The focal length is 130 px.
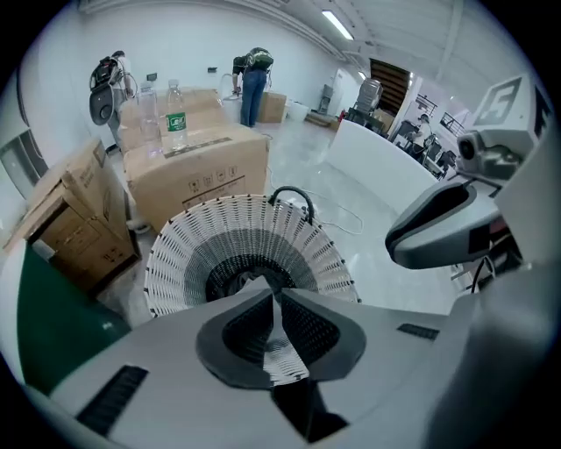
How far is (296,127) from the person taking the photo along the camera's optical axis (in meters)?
2.499

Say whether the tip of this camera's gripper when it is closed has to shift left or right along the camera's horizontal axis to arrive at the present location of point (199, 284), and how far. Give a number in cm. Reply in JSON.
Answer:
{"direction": "left", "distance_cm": 26.2}

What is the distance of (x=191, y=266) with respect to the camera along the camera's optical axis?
34.0cm

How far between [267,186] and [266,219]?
69.8 centimetres

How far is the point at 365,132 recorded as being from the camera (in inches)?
42.94

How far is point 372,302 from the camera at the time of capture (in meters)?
0.608

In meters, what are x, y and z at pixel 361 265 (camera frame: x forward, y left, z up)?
(0.752, -0.546, -0.262)

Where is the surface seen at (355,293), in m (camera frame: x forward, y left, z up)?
(0.222, -0.154, -0.135)

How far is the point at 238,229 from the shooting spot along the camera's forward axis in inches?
16.64

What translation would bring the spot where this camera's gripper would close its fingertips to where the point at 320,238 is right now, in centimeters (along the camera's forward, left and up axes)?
(19.3, -9.4, 2.0)

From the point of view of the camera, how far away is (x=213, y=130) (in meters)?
0.492

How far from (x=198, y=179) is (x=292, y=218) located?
336mm

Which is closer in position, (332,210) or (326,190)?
(332,210)

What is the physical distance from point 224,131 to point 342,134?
4.676 feet

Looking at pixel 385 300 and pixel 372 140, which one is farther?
pixel 372 140

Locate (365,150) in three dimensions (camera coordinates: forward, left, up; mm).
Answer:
(1182, -978, 825)

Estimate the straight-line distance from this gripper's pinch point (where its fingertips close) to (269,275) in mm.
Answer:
424

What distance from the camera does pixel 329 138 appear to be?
8.095ft

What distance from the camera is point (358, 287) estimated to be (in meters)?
0.659

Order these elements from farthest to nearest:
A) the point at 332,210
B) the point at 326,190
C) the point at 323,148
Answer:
the point at 323,148 → the point at 326,190 → the point at 332,210

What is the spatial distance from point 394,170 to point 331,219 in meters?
0.988

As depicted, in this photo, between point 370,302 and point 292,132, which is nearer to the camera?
point 370,302

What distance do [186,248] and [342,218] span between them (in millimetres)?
1008

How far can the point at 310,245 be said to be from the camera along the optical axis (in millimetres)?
344

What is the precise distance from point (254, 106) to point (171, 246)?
8.183ft

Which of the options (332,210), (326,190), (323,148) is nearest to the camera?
(332,210)

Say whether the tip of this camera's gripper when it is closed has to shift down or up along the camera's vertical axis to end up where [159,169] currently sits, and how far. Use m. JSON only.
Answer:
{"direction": "up", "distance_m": 0.208}
